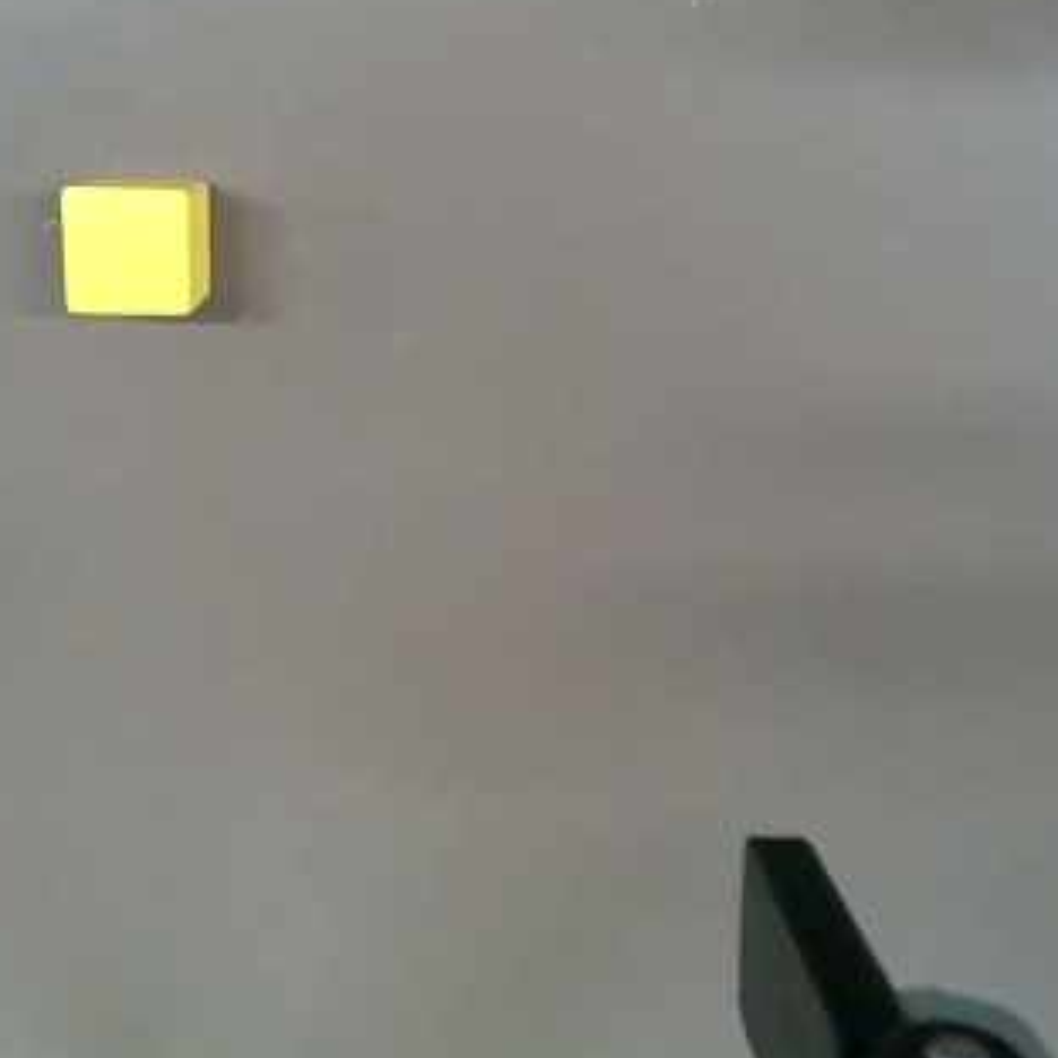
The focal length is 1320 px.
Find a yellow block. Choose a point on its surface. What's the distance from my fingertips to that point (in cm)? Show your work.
Where the fingertips would meet: at (369, 869), depth ≈ 16.4 cm
Yellow block: at (133, 235), depth ≈ 50.6 cm
Forward = object depth - fingertip depth = 50.6 - 16.4 = 34.2 cm
Right of the fingertips ≈ -11.3 cm
Down from the fingertips ≈ -12.0 cm
Distance = √(forward² + right² + down²) = √(34.2² + (-11.3)² + (-12.0)²) = 38.0 cm
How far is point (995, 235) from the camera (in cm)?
56.1
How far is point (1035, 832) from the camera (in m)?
0.627
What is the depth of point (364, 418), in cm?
57.8
